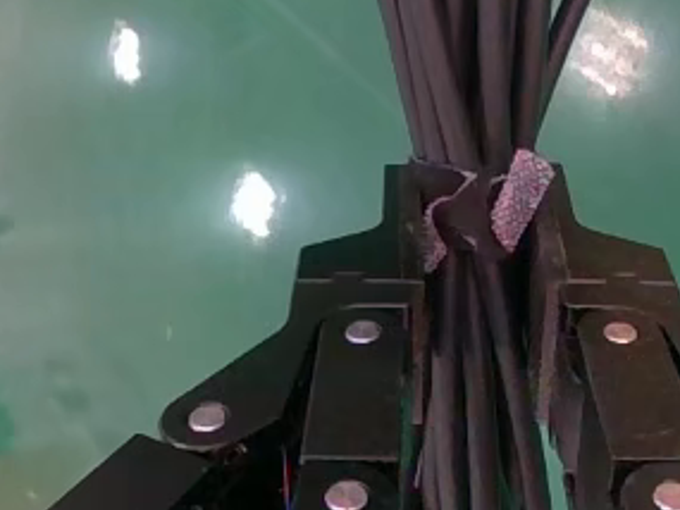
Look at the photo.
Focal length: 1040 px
What's the depth to pixel [638, 380]?
4.3 inches
Work out how far pixel [573, 299] is from pixel [518, 346].
1.0 inches
Is pixel [535, 296] in front of pixel [612, 408], as seen from the camera?
nope
Measure how far pixel [535, 296] and pixel [421, 56] are from each other.
1.6 inches
pixel [340, 501] further than 9.3 inches from cam
nope
